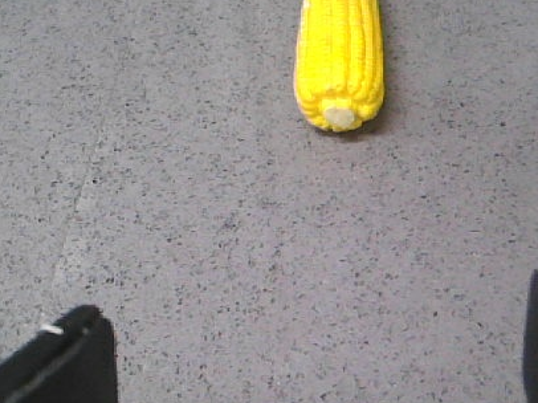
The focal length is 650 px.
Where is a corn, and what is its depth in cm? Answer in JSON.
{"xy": [339, 90], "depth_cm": 34.8}
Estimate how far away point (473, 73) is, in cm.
40.8
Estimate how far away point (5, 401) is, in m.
0.083
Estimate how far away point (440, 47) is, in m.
0.426
